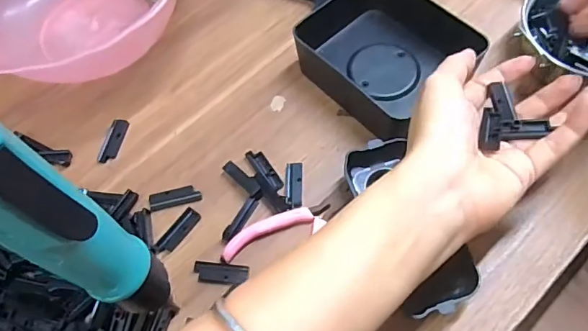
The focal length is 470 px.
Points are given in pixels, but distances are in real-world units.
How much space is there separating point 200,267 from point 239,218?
4.1cm

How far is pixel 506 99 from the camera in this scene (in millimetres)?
297

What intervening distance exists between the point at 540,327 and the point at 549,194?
31.52 inches

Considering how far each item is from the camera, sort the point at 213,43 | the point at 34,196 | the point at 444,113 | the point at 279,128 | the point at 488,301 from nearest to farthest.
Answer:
the point at 34,196
the point at 444,113
the point at 488,301
the point at 279,128
the point at 213,43

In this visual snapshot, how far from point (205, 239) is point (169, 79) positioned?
142 mm

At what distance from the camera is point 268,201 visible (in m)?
0.329

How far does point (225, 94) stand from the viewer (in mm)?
377

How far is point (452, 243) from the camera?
0.738 feet

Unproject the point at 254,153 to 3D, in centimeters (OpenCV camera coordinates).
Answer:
(-2.9, -0.9, 34.5)

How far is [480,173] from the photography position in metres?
0.230

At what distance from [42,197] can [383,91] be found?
10.32 inches

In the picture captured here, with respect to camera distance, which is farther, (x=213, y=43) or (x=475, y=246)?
(x=213, y=43)

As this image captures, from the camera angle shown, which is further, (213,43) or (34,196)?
(213,43)

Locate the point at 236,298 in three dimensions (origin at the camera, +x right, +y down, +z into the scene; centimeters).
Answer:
(-2.6, 6.0, 21.2)

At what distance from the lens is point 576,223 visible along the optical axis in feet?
1.007

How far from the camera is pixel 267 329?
0.649ft

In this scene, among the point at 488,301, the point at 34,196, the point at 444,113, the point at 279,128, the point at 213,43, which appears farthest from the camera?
the point at 213,43

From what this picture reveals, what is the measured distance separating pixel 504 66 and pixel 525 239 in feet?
0.369

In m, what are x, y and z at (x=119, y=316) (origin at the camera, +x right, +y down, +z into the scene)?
(-0.106, 0.092, 0.288)

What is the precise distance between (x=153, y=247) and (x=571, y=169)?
11.36 inches

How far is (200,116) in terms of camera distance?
0.368 meters

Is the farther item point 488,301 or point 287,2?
point 287,2

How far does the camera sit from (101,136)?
0.359m
